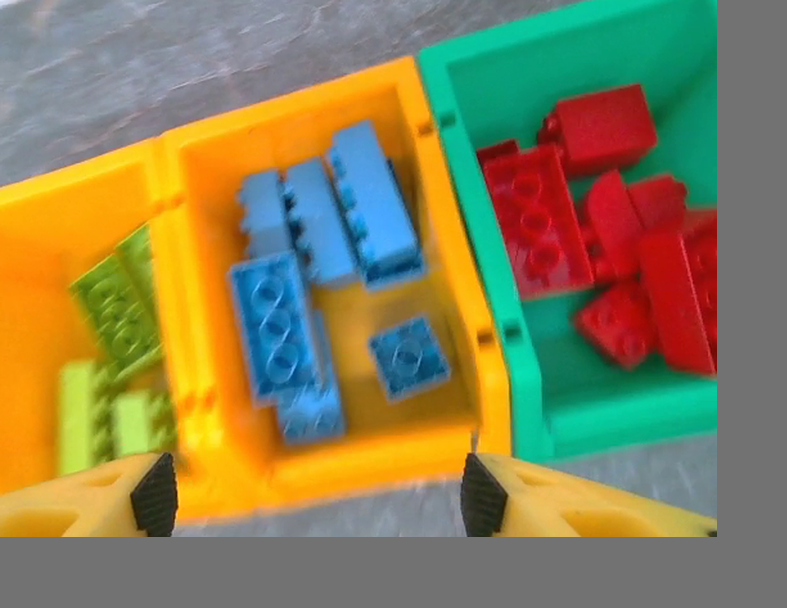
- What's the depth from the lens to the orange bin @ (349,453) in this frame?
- 22.5 centimetres
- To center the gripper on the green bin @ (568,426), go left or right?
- right
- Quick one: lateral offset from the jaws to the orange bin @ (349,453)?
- right: 1.5 centimetres
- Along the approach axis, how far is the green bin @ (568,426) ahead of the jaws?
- 9.2 centimetres
